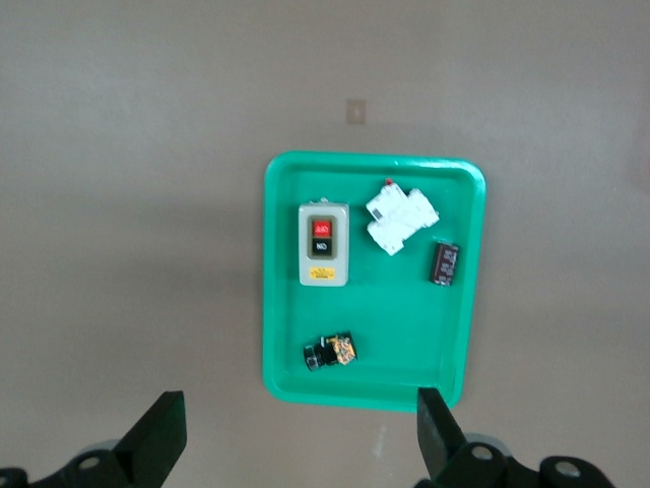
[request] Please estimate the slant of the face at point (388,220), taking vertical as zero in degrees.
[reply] 87°
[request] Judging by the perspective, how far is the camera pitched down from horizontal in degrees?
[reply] 78°
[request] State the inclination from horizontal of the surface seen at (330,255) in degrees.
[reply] 6°
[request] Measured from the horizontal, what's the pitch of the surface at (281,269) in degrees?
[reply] 57°
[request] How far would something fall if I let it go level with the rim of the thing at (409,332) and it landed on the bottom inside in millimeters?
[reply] 27 mm
